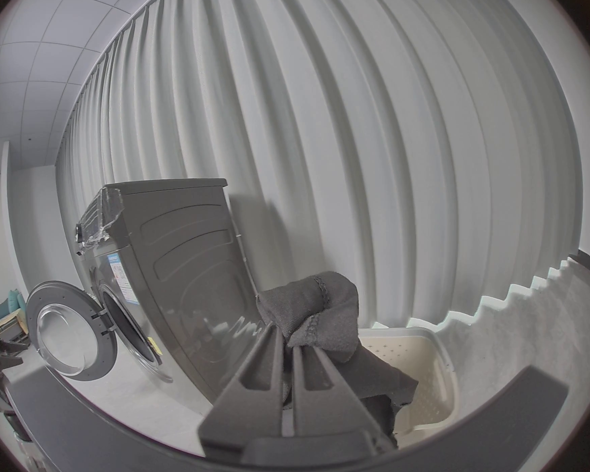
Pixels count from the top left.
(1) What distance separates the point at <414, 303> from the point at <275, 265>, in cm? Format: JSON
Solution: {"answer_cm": 69.2}
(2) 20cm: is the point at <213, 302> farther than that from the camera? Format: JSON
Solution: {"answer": true}
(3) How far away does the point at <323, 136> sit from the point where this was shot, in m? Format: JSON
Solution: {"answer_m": 0.593}
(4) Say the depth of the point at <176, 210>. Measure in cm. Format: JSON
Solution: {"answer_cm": 37.9}
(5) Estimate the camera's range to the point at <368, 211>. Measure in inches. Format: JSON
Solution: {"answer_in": 26.3}
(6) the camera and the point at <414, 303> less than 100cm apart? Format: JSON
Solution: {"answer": true}
